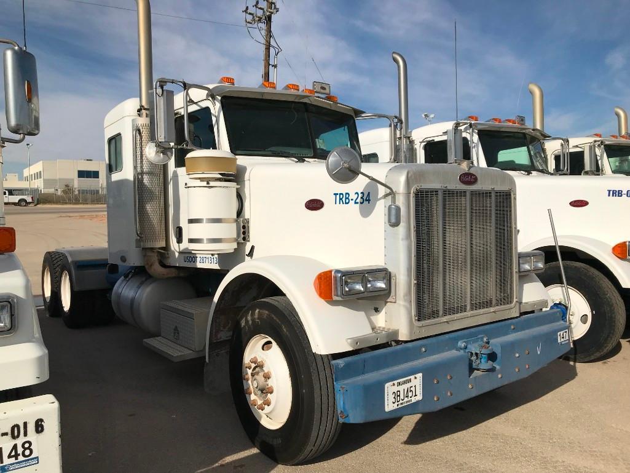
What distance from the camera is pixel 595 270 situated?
5.13m

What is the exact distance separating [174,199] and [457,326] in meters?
2.77

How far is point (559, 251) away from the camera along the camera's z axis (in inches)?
189

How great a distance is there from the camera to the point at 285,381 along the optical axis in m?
3.27

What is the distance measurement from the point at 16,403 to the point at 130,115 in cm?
392

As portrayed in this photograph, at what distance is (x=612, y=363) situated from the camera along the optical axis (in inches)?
208

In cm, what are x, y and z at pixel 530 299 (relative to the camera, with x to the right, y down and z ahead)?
(164, 48, 407)

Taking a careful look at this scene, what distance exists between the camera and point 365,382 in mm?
2865

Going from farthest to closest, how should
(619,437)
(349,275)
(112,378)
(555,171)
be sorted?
(555,171)
(112,378)
(619,437)
(349,275)

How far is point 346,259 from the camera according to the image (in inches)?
139

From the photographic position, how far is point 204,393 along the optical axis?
4672 mm

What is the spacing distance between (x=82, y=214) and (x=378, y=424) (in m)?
35.1

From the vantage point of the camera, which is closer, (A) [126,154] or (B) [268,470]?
(B) [268,470]

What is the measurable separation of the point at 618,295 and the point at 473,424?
2168 mm

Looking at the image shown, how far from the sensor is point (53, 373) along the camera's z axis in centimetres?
525

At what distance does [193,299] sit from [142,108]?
1.86 metres

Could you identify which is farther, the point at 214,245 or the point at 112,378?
the point at 112,378

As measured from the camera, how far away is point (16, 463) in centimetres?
213

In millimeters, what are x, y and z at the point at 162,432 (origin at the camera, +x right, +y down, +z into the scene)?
(-1101, 1417, 3857)

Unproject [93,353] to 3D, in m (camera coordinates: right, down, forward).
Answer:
(-2.49, 1.31, 6.00)

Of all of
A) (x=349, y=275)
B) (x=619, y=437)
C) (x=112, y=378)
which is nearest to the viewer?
(x=349, y=275)

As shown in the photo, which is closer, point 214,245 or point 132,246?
point 214,245

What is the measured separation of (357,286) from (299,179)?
110 centimetres
